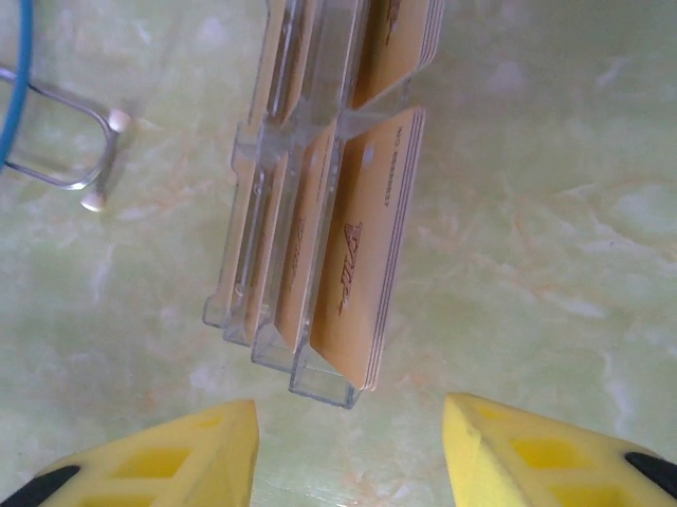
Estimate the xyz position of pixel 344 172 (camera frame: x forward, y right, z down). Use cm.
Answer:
(16.1, 0.1, -3.2)

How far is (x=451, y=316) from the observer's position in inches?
8.87

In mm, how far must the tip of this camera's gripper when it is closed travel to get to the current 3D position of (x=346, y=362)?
39

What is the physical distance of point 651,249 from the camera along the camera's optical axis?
206 millimetres

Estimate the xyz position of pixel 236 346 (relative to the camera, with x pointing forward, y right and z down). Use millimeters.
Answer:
(252, -64, 57)

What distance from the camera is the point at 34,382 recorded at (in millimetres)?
282

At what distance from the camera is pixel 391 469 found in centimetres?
22.9

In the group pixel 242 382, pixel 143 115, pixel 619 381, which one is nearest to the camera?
pixel 619 381

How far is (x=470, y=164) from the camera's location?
22.6 centimetres

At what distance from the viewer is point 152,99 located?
271mm

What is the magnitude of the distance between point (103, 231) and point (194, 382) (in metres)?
0.119

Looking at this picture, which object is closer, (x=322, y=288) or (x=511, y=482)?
(x=511, y=482)

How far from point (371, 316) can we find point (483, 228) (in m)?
0.125

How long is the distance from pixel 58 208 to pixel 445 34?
0.909 feet

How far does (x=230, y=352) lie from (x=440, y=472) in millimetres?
139

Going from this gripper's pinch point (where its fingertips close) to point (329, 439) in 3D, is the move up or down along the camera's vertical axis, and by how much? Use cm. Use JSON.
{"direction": "down", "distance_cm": 7.1}

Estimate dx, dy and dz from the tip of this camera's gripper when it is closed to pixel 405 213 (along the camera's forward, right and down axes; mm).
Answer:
(28, 17, -48)

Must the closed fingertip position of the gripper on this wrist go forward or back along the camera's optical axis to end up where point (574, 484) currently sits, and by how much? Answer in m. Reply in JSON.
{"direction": "back", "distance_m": 0.035}

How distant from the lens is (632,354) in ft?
0.676

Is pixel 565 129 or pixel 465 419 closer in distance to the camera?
pixel 465 419

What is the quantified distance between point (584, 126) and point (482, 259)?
87mm

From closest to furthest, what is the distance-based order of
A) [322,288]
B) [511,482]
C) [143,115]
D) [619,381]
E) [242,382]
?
1. [511,482]
2. [322,288]
3. [619,381]
4. [242,382]
5. [143,115]

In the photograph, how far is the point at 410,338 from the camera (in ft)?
0.753

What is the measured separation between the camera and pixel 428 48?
121 millimetres

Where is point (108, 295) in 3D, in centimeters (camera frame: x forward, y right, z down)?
(27.2, -15.5, 2.7)

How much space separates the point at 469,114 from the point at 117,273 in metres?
0.241

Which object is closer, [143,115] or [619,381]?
[619,381]
